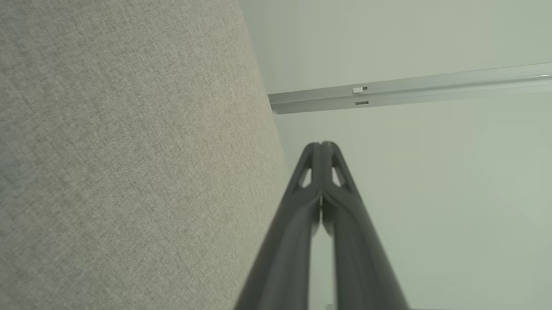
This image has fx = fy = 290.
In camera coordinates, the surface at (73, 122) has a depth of 0.148 metres.
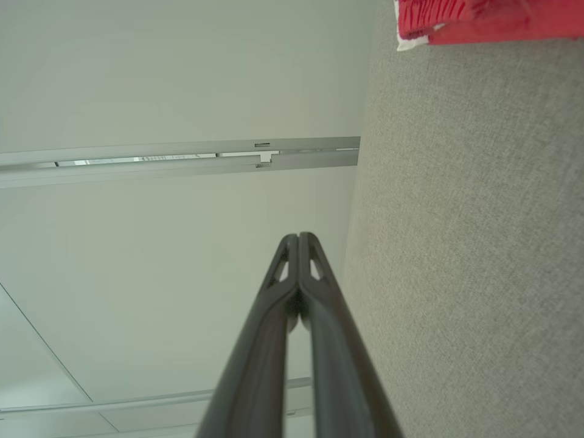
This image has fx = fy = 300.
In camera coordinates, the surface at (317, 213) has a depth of 0.772 metres.
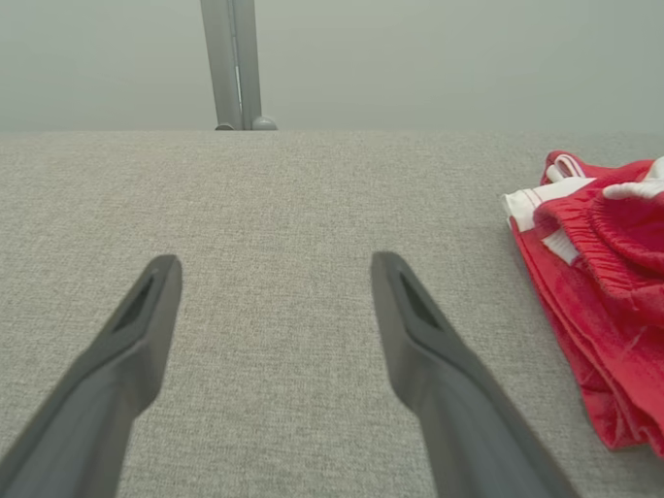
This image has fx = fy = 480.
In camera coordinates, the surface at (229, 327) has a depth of 0.235 metres.
